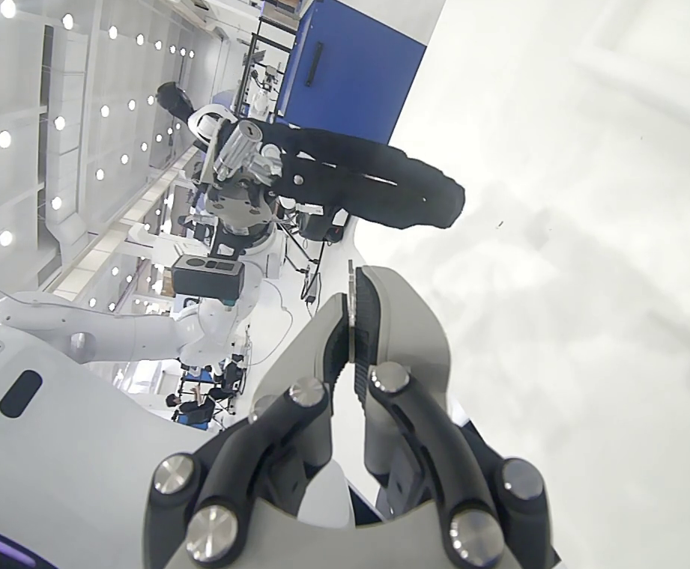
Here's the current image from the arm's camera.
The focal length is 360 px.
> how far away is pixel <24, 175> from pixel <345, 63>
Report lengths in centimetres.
Approximately 469.5 cm
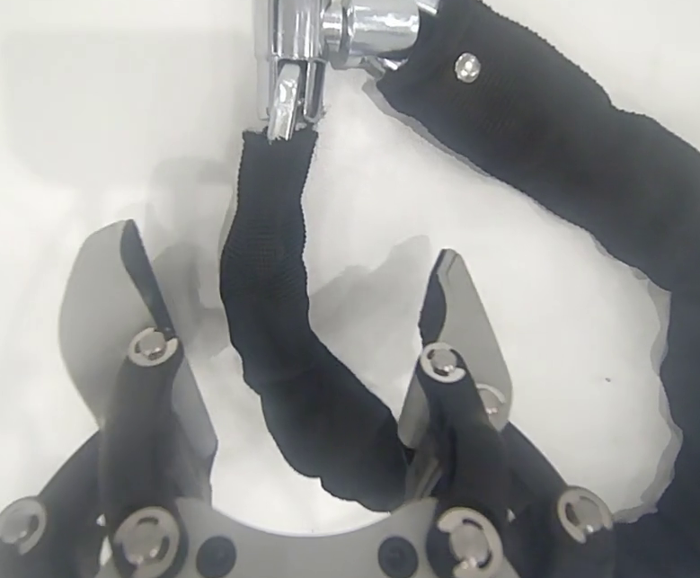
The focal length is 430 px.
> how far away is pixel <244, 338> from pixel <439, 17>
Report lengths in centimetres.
Approximately 9.6 cm
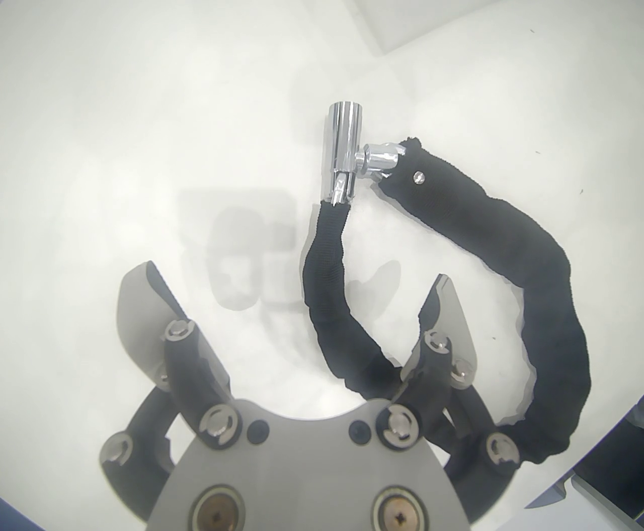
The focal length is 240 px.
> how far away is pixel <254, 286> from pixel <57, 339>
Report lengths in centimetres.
Approximately 14.4 cm
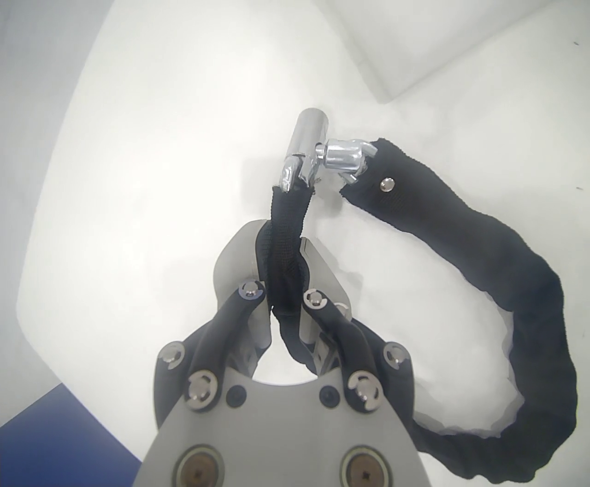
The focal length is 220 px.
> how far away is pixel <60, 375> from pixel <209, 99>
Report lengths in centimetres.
Approximately 42.2 cm
